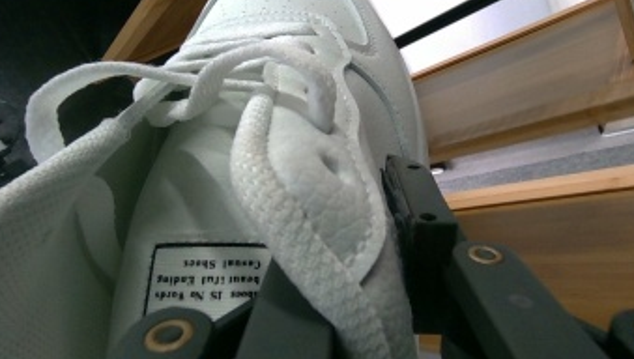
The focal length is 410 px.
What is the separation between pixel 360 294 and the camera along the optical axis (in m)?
0.062

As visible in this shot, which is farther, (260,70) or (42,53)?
(42,53)

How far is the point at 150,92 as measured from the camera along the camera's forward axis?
109mm

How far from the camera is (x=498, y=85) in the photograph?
278 mm

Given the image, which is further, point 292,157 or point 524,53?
point 524,53

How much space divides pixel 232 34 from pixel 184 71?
3.0 cm

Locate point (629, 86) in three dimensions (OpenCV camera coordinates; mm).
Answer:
(137, -41, 170)

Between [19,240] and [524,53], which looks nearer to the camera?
[19,240]

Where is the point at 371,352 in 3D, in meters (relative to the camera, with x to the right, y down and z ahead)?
(0.008, 0.026, 0.060)

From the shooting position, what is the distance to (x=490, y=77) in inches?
11.97

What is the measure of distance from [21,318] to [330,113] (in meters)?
0.073

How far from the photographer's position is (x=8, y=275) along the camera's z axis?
0.076 meters

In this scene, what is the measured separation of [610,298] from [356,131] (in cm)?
31.7

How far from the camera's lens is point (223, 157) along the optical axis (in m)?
0.103

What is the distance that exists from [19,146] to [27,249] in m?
1.310

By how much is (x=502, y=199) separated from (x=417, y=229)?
0.462 metres

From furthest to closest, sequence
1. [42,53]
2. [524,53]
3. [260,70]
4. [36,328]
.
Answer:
[42,53], [524,53], [260,70], [36,328]

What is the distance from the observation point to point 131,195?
10.8 centimetres

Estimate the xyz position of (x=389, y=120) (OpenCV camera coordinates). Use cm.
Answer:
(2.4, -2.0, 13.3)

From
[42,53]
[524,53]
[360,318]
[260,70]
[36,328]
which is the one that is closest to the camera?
[360,318]

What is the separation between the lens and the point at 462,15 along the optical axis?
1148mm

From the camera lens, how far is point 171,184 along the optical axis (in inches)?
4.10

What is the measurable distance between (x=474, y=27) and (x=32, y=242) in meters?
1.816
